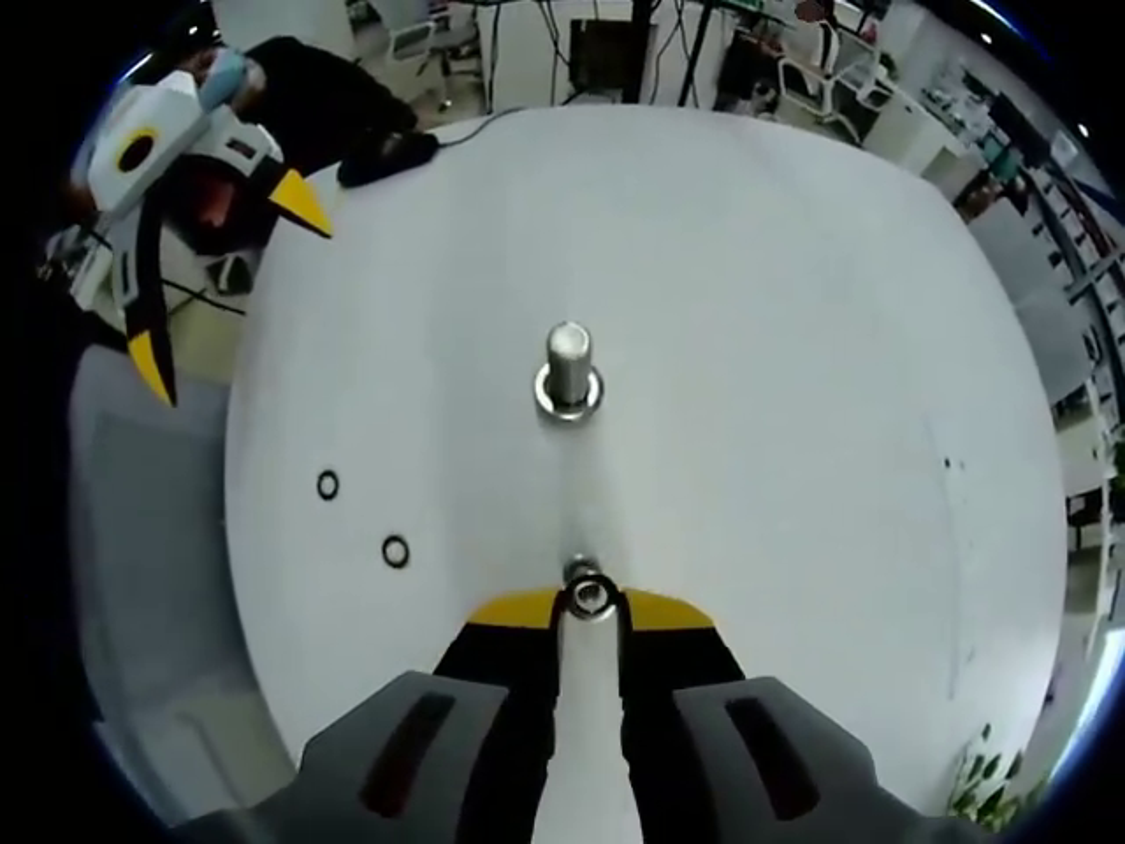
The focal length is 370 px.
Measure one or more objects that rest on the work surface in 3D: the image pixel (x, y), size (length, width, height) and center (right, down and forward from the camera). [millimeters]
- silver metal cylinder: [568, 345]; [20, 18, 66]; [3, -20, 176] mm

